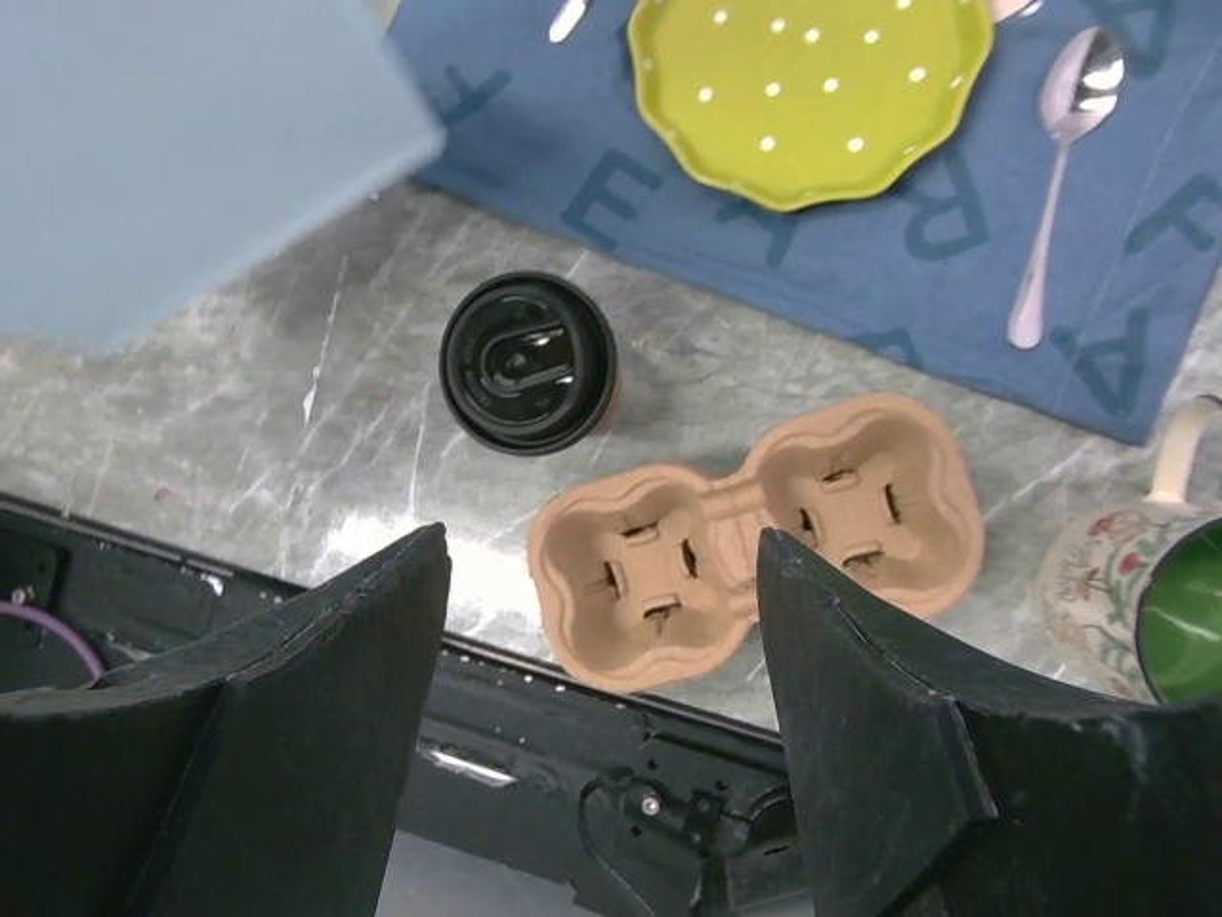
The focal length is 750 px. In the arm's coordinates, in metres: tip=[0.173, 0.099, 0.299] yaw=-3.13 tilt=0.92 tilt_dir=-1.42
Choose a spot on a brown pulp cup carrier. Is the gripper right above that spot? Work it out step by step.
Brown pulp cup carrier: at (642, 554)
Where the gripper would land: (703, 506)
Gap right in the picture ≈ -0.036 m
Gap up in the picture ≈ -0.029 m
Picture right, in the arm's axes = (cos(yaw), sin(yaw)) = (cos(-3.13), sin(-3.13)) = (-1.000, -0.012)
Picture up, in the arm's axes = (-sin(yaw), cos(yaw)) = (0.012, -1.000)
Move = gap right · picture right + gap up · picture up = -0.036 · (-1.000, -0.012) + (-0.029) · (0.012, -1.000) = (0.036, 0.029) m
Target = tip + move = (0.173, 0.099) + (0.036, 0.029) = (0.209, 0.128) m
Length of the move = √(0.036² + 0.029²) = 0.046 m
Lined up (within 0.02 m)? 0.046 ≥ 0.02, so no
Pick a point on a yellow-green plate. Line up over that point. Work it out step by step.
Yellow-green plate: at (791, 104)
Where the gripper would land: (703, 506)
Gap right in the picture ≈ 0.046 m
Gap up in the picture ≈ 0.228 m
Picture right, in the arm's axes = (cos(yaw), sin(yaw)) = (cos(-3.13), sin(-3.13)) = (-1.000, -0.012)
Picture up, in the arm's axes = (-sin(yaw), cos(yaw)) = (0.012, -1.000)
Move = gap right · picture right + gap up · picture up = 0.046 · (-1.000, -0.012) + 0.228 · (0.012, -1.000) = (-0.043, -0.229) m
Target = tip + move = (0.173, 0.099) + (-0.043, -0.229) = (0.130, -0.130) m
Length of the move = √((-0.043)² + (-0.229)²) = 0.233 m
Lined up before the move (within 0.02 m)? 0.233 ≥ 0.02, so no
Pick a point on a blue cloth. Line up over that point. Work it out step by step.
Blue cloth: at (909, 272)
Where the gripper would land: (703, 506)
Gap right in the picture ≈ 0.111 m
Gap up in the picture ≈ 0.130 m
Picture right, in the arm's axes = (cos(yaw), sin(yaw)) = (cos(-3.13), sin(-3.13)) = (-1.000, -0.012)
Picture up, in the arm's axes = (-sin(yaw), cos(yaw)) = (0.012, -1.000)
Move = gap right · picture right + gap up · picture up = 0.111 · (-1.000, -0.012) + 0.130 · (0.012, -1.000) = (-0.109, -0.131) m
Target = tip + move = (0.173, 0.099) + (-0.109, -0.131) = (0.064, -0.032) m
Length of the move = √((-0.109)² + (-0.131)²) = 0.170 m
Lined up before the move (within 0.02 m)? 0.170 ≥ 0.02, so no
